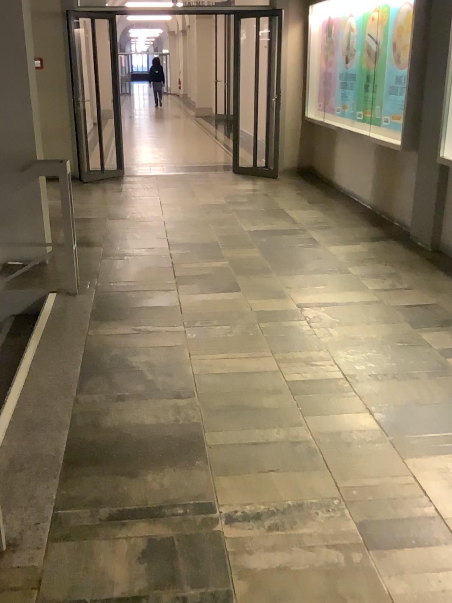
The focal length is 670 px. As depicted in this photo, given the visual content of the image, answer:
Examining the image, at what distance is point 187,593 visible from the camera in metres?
1.99

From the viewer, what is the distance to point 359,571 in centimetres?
209

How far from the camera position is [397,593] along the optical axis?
6.55 feet

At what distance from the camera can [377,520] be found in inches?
91.5

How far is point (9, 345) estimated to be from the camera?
382cm

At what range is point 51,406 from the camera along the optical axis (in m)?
3.10

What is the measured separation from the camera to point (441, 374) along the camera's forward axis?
11.3 ft

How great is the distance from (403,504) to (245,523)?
0.58 metres

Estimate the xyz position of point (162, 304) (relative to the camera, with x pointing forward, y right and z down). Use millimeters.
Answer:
(4380, -415, 20)

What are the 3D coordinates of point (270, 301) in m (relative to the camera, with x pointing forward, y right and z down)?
(4.44, 0.29, 0.00)

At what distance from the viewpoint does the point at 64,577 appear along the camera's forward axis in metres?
2.04

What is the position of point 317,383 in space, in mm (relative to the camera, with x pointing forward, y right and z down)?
(3323, 450, 405)

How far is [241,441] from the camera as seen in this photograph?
2819 mm

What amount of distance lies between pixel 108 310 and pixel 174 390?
1.19m

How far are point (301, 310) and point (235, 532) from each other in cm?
220

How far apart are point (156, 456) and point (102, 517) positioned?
1.39 feet
